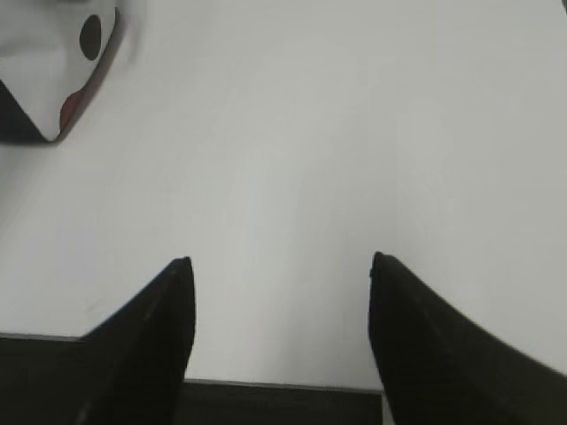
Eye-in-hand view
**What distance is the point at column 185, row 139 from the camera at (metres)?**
0.443 m from the camera.

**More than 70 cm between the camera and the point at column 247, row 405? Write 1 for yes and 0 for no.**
0

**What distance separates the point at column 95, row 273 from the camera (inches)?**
The point at column 95, row 273 sits about 14.5 in away.

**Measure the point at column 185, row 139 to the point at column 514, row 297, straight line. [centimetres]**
Close to 32.5 cm.

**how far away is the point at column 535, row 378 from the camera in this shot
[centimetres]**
Somewhere near 6.6 cm.

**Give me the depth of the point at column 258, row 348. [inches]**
It's about 12.8 in away.

